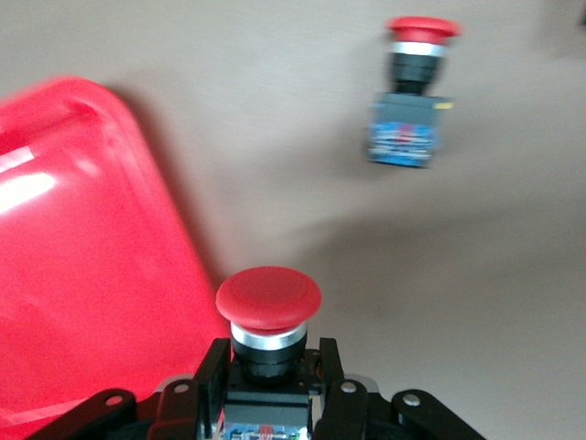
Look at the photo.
Question: held red button visible? (yes/no)
Answer: Yes.

Question: How far is the spot at (508, 266) from me, looking through this camera? Round it. Use a full sentence.
Answer: The distance from the camera to the spot at (508, 266) is 0.24 meters.

